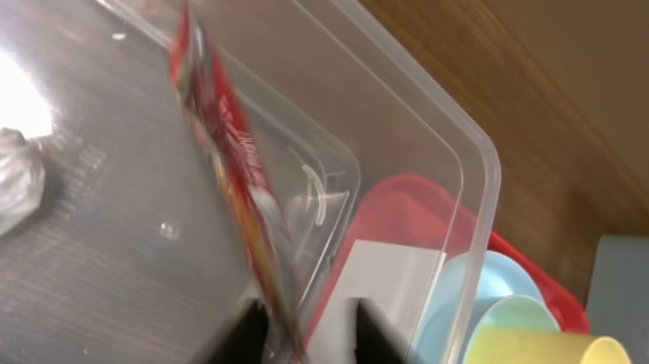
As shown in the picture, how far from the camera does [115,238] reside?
0.175 metres

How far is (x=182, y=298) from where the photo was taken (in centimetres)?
18.7

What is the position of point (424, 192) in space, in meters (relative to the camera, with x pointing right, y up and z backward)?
(0.048, -0.005, -0.181)

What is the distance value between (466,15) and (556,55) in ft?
0.370

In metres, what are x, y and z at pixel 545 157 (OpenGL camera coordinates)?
(0.227, 0.025, -0.391)

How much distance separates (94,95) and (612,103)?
1.587 ft

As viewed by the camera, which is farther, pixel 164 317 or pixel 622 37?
pixel 622 37

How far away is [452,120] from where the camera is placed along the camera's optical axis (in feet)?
0.567

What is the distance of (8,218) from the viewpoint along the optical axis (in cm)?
13.0

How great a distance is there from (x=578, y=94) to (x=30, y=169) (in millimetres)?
488

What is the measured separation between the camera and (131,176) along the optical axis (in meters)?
0.181

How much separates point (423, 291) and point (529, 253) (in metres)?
0.256

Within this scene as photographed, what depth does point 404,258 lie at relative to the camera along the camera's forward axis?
170 millimetres

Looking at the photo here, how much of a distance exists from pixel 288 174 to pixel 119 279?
10.7 cm

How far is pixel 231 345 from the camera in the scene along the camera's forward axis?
67 mm

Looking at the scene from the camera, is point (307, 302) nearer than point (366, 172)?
Yes

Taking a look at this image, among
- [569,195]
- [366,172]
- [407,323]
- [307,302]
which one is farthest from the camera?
[569,195]

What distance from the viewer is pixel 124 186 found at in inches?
7.07

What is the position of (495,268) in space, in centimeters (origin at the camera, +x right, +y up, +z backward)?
(13.5, -6.8, -29.7)

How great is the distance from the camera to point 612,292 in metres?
0.386

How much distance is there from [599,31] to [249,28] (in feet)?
1.108

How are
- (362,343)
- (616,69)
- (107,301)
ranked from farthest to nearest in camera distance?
1. (616,69)
2. (107,301)
3. (362,343)

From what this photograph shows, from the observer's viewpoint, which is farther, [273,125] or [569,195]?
[569,195]
